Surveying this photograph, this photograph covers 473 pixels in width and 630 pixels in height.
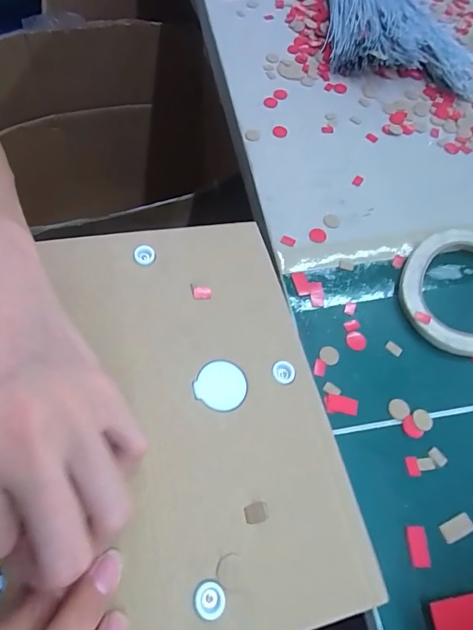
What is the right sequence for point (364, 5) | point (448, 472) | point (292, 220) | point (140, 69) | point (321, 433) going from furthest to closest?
point (140, 69) > point (364, 5) > point (292, 220) > point (448, 472) > point (321, 433)

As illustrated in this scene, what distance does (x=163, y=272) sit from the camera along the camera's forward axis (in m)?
0.243

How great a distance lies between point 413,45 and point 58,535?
493 millimetres

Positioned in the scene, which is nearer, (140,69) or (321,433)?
(321,433)

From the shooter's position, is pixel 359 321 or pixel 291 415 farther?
pixel 359 321

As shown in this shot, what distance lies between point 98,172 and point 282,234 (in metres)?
0.854

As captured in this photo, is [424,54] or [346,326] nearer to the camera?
[346,326]

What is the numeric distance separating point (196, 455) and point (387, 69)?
0.416 metres

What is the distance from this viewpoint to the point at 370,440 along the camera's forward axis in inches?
10.95

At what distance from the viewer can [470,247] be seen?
13.39 inches

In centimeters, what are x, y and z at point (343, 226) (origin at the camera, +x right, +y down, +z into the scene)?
(8.7, -7.6, 33.7)

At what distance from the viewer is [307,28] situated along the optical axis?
426mm

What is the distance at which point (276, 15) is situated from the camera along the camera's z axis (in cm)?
44.7

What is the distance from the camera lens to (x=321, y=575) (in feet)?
0.639

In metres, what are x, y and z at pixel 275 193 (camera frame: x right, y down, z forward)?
(0.033, -0.108, 0.344)

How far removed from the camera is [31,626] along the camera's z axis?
6.06 inches

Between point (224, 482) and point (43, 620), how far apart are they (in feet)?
0.292

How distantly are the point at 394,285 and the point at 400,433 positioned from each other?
0.360ft

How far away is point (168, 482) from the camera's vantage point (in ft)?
0.647

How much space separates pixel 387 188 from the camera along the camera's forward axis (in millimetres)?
357

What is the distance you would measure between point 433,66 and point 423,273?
24.2 cm

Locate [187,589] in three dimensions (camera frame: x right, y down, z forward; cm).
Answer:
(-2.3, 11.8, 18.3)

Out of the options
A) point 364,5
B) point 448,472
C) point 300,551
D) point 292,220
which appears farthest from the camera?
point 364,5
